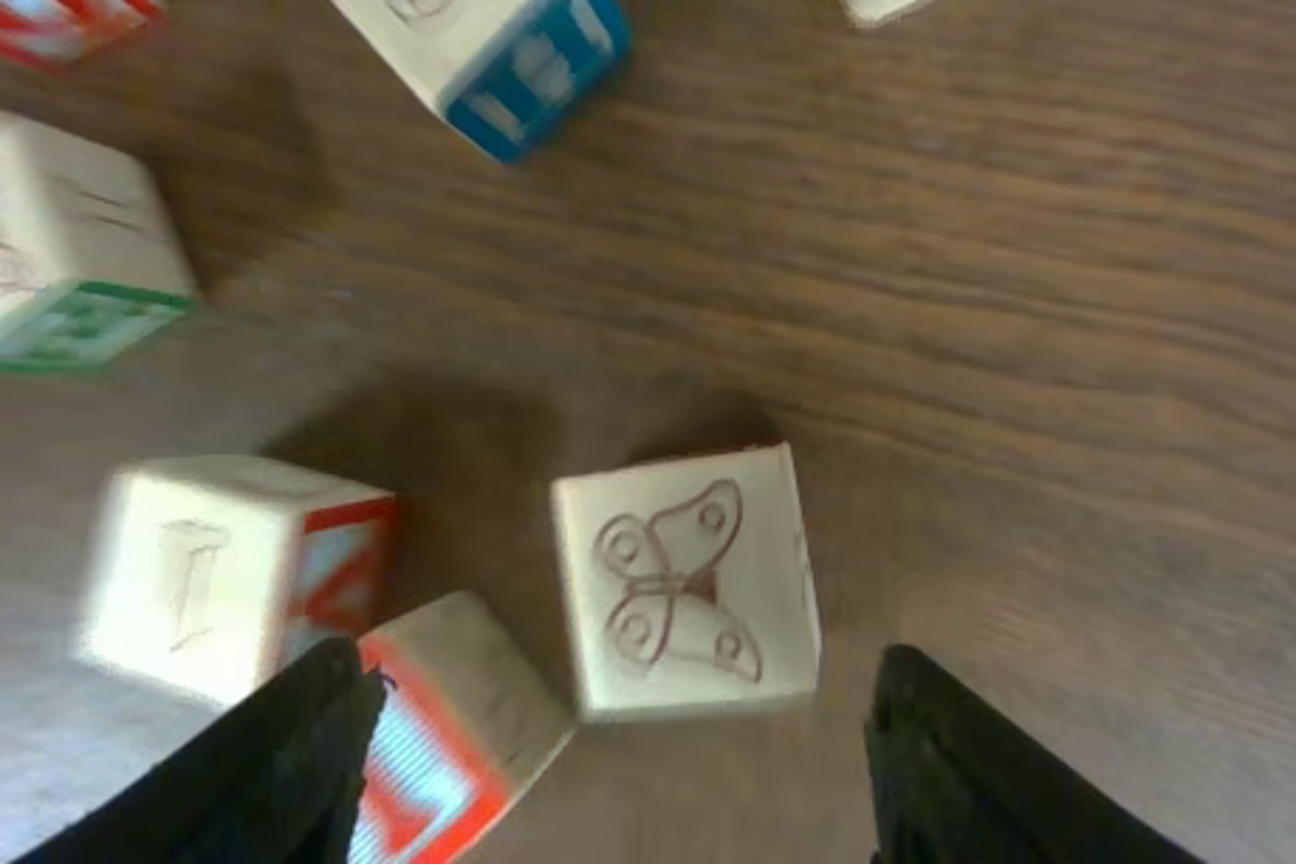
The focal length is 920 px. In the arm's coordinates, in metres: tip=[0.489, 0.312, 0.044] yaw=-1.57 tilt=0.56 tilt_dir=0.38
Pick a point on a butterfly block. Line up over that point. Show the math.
Butterfly block: at (681, 529)
Going straight down, the gripper lands at: (650, 645)
Offset right in the picture: about 0.004 m
Offset up in the picture: about 0.015 m
Picture right, in the arm's axes = (cos(yaw), sin(yaw)) = (cos(-1.57), sin(-1.57)) = (0.001, -1.000)
Picture up, in the arm's axes = (-sin(yaw), cos(yaw)) = (1.000, 0.001)
Move = offset right * picture right + offset up * picture up = 0.004 * (0.001, -1.000) + 0.015 * (1.000, 0.001) = (0.015, -0.004) m
Target = tip + move = (0.489, 0.312) + (0.015, -0.004) = (0.504, 0.308) m
Length of the move = sqrt(0.015^2 + (-0.004)^2) = 0.016 m
Lined up before moving (within 0.02 m)? 0.016 < 0.02, so yes
